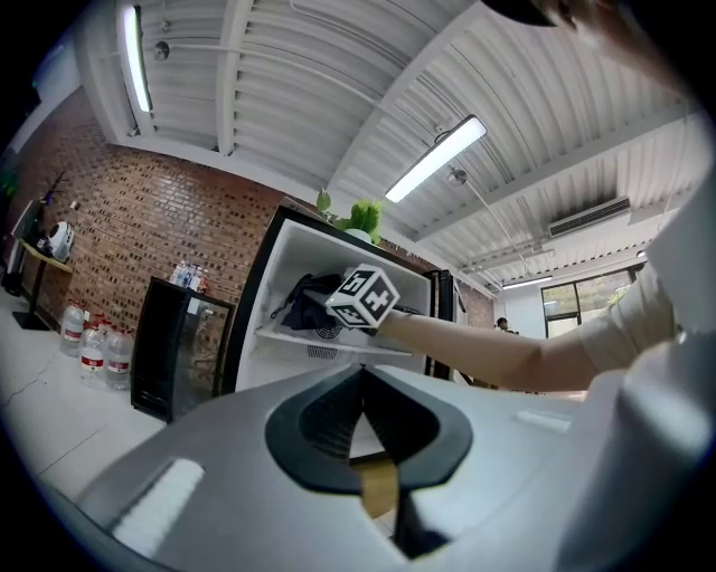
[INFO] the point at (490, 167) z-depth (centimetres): 144
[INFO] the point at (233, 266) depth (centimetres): 145
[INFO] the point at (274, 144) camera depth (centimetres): 157
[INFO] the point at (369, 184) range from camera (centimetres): 209
